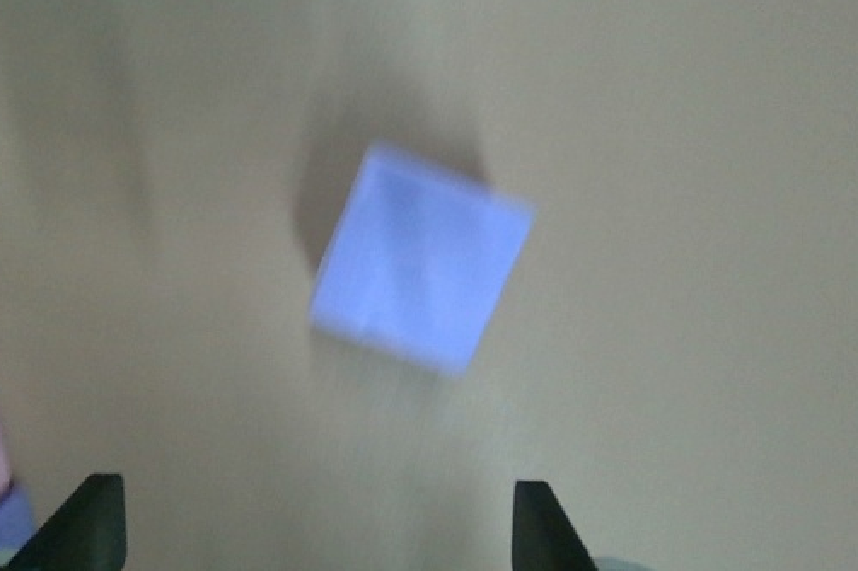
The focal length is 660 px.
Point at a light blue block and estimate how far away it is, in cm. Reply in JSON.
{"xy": [427, 244], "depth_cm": 22.1}
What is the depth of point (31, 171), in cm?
26.9
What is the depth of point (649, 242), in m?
0.282
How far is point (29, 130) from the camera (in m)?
0.266
